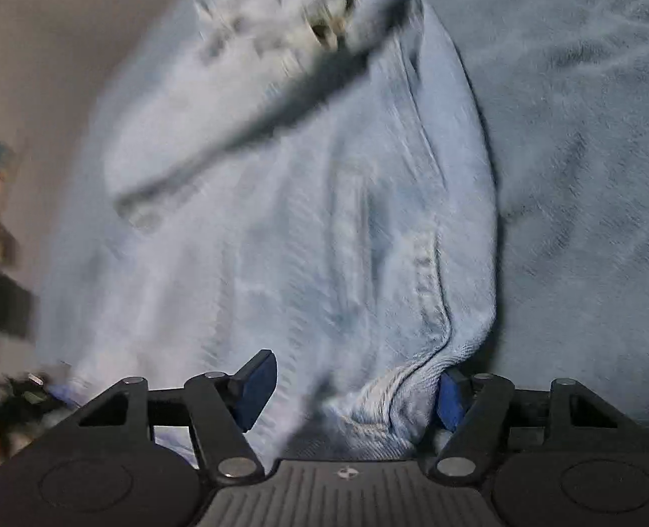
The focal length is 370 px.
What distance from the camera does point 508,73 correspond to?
0.168 m

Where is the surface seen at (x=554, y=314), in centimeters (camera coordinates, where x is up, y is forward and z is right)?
(-2.1, 13.3, 9.7)

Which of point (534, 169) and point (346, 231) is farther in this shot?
point (346, 231)

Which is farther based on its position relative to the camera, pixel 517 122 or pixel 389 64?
pixel 389 64

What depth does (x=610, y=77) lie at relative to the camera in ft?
0.418

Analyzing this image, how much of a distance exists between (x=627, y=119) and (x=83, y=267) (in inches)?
31.47

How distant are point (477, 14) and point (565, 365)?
8.56 inches

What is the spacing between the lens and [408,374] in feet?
0.453

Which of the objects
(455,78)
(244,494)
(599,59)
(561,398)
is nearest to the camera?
(244,494)

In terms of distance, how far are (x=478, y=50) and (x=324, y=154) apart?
12.4cm

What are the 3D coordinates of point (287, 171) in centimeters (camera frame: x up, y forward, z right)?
(6.8, 26.5, -2.7)

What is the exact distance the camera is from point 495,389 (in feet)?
0.278

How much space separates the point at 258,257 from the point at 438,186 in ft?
0.442

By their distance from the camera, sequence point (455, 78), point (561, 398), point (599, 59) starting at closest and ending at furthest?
point (561, 398) → point (599, 59) → point (455, 78)

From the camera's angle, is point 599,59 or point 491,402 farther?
point 599,59

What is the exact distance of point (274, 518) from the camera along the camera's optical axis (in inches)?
1.78

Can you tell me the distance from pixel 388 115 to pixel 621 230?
0.496ft

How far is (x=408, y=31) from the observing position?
224 millimetres

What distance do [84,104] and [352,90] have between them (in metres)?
2.176

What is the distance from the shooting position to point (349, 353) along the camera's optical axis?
0.625ft

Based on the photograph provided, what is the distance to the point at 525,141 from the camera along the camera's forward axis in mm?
155

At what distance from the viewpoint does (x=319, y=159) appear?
24.6cm

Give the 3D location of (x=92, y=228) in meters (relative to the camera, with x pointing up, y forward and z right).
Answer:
(0.070, 0.627, -0.461)
